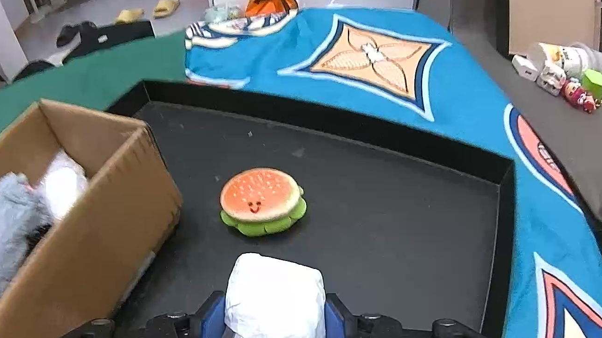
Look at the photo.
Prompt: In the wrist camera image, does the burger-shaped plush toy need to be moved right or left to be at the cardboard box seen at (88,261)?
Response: Left

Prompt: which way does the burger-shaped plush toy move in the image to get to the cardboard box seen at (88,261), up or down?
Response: Down

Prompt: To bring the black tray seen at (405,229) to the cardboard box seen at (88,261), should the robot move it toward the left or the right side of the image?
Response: Left

